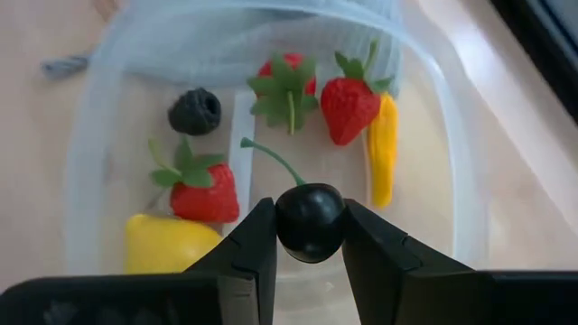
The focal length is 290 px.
to get centred horizontally in the frame, the blackberry needs to go right.
In image terms, the vertical direction the blackberry must move to reach the dark cherry is down.
the blackberry is the destination; in depth from the camera, the dark cherry goes farther
